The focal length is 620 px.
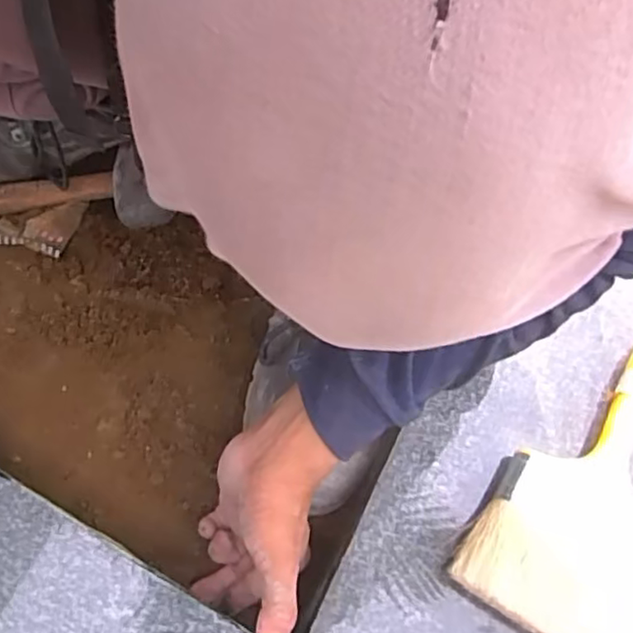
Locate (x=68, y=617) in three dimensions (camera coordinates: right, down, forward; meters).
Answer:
(-0.154, 0.188, 0.358)

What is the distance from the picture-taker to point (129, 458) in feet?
1.604

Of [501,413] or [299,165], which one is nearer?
[299,165]

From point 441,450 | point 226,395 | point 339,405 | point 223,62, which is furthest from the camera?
point 226,395

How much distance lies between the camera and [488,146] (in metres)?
0.109

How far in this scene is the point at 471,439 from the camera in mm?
442

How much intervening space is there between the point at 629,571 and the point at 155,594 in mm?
279

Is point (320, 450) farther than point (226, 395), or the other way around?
point (226, 395)

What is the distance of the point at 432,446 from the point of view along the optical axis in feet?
1.434

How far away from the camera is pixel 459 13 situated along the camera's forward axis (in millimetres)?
103

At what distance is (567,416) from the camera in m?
0.458

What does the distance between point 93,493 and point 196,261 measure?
0.225 m

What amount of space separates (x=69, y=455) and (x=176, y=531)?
0.110 meters

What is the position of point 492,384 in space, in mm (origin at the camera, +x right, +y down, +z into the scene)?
(117, 49, 462)

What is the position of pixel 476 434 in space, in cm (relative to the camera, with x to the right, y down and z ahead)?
(10.3, 8.0, 44.3)

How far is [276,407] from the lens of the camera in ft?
1.360

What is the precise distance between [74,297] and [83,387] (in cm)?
8.5

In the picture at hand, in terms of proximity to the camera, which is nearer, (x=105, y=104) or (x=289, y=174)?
(x=289, y=174)

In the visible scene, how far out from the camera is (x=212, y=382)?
51.3 centimetres

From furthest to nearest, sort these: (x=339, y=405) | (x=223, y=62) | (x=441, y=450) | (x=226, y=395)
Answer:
(x=226, y=395) > (x=441, y=450) > (x=339, y=405) > (x=223, y=62)

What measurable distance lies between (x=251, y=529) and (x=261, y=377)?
0.133 metres

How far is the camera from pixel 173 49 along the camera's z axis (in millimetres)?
108

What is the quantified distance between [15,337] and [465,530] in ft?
1.302
